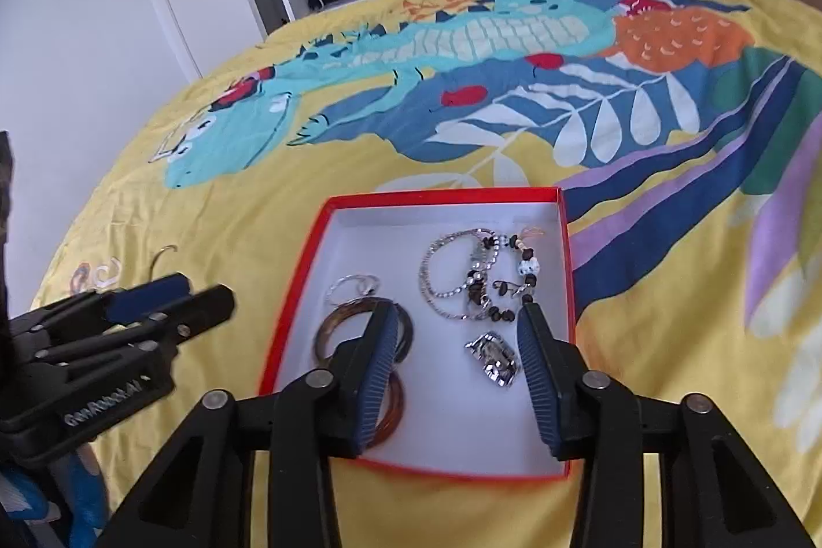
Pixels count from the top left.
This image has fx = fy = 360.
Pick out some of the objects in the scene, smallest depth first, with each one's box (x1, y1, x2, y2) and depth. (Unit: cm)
brown bangle: [314, 296, 413, 448]; 20.0 cm
red white box: [260, 187, 574, 480]; 20.2 cm
silver metal jewelry: [466, 331, 518, 387]; 21.6 cm
silver metal jewelry: [419, 228, 500, 321]; 27.4 cm
silver metal jewelry: [325, 274, 381, 308]; 28.2 cm

